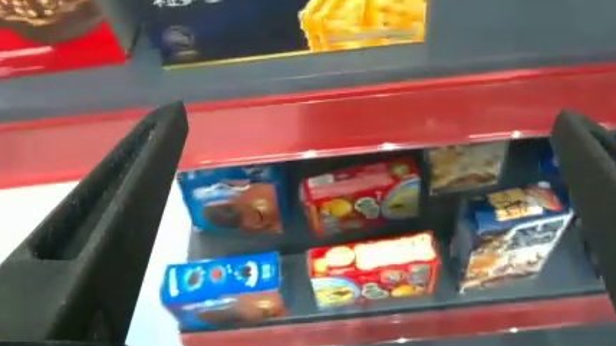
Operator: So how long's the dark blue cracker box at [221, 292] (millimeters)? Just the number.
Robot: 138
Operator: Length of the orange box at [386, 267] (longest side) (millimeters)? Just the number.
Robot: 151
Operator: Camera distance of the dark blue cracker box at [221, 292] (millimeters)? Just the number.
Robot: 543
